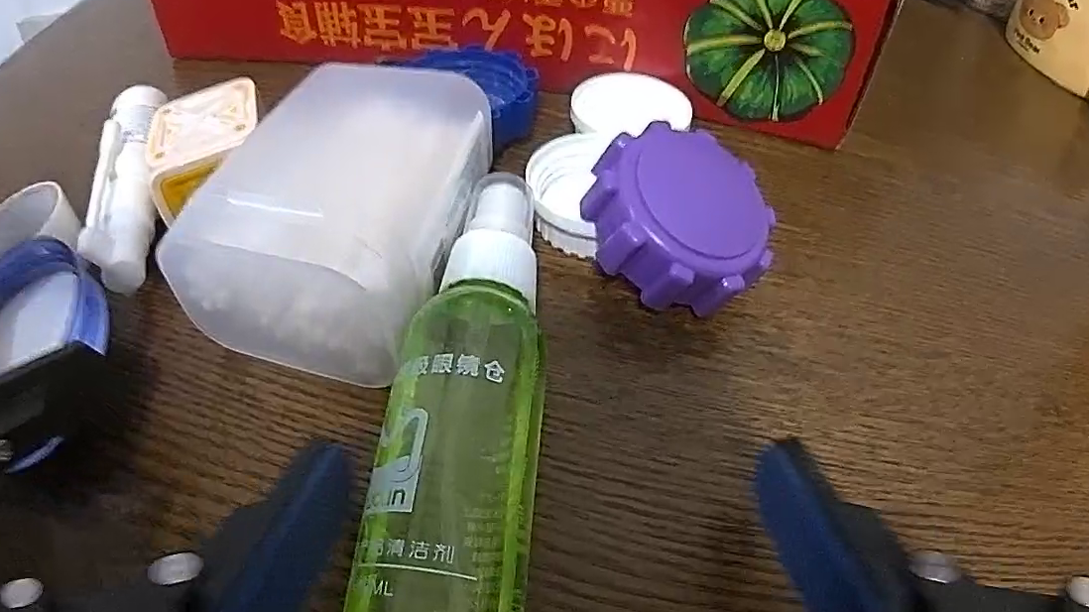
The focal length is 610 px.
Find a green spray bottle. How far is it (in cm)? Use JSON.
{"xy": [434, 607], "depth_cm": 8.4}
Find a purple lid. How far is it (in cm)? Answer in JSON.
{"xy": [676, 208], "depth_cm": 14.6}
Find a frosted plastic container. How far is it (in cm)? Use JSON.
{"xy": [307, 253], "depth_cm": 11.8}
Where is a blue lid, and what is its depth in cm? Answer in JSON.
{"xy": [506, 78], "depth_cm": 20.1}
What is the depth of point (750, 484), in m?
0.128
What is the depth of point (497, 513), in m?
0.097
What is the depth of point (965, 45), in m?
0.304
